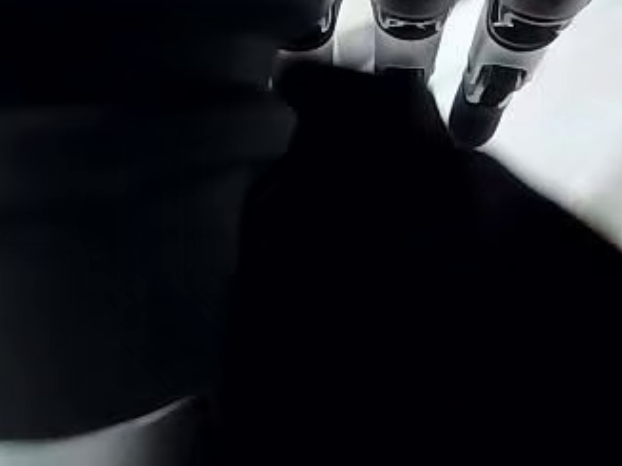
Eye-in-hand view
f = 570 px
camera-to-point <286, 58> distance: 128 millimeters.
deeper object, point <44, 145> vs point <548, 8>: Point <548, 8>.
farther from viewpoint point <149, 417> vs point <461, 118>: Point <461, 118>.
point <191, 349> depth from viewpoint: 64 millimeters.
